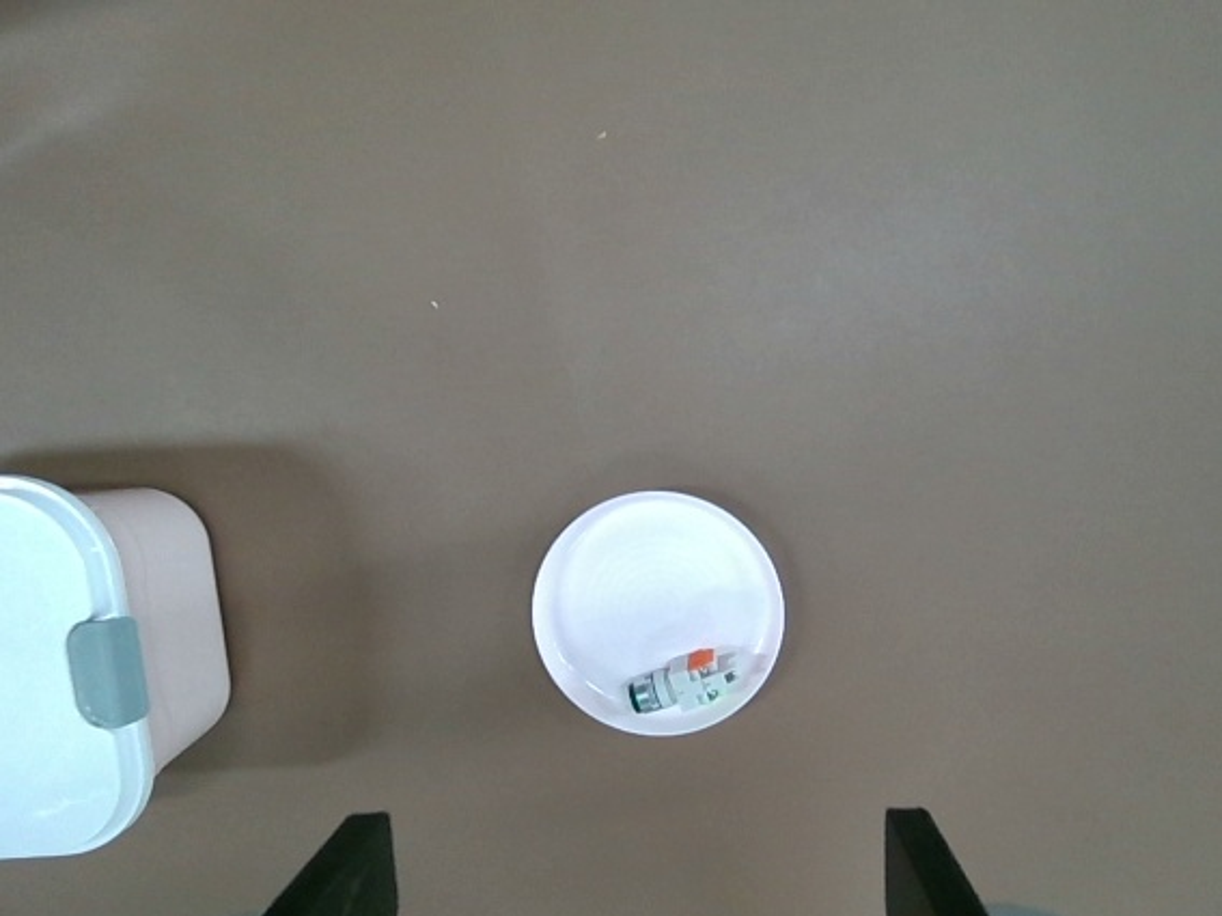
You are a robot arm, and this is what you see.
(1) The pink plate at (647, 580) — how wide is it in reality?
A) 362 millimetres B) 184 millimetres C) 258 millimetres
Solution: B
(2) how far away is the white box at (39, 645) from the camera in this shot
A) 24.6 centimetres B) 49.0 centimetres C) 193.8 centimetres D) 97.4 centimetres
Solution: B
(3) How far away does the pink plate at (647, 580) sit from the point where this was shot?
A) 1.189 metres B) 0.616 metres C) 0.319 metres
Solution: B
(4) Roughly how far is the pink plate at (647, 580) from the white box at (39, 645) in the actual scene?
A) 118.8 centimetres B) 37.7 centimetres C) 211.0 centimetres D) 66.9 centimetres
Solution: B
